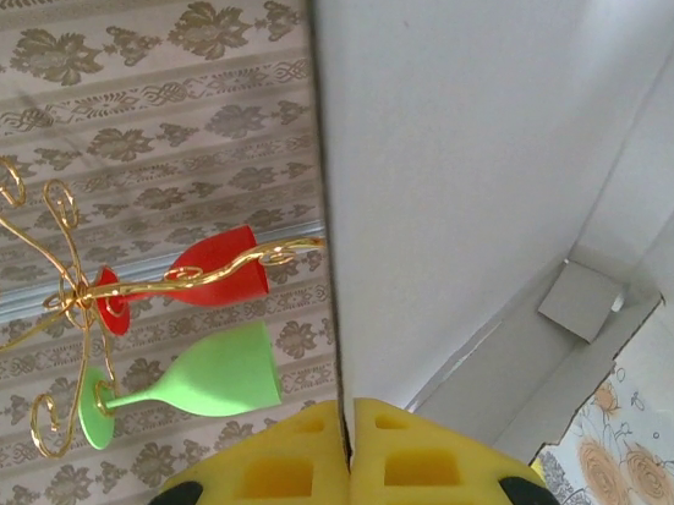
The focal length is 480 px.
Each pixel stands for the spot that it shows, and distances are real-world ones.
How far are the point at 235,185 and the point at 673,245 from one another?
0.608 metres

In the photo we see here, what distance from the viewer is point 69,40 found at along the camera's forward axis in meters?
0.400

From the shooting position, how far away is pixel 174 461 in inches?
31.00

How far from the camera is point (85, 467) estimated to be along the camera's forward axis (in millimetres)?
781

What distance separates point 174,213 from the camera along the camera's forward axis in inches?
28.87

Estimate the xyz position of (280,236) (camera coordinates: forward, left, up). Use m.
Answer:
(0.890, 0.104, 0.030)

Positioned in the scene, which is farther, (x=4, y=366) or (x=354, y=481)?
(x=4, y=366)

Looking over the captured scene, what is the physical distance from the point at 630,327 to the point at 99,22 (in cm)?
43.3

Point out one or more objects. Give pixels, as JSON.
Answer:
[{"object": "red glass", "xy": [218, 251]}, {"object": "green glass", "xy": [212, 372]}, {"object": "paper box", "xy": [462, 133]}]

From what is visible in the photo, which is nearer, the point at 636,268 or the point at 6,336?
the point at 636,268

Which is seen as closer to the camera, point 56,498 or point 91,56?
point 91,56

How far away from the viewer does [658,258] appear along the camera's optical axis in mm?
166

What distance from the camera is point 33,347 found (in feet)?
2.757

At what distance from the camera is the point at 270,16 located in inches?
16.81

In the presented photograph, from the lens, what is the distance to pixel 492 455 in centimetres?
6.8

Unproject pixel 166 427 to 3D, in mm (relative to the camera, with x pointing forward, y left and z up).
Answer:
(804, 284, -292)

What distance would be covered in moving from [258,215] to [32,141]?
1.218 feet

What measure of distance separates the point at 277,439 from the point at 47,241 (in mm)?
762
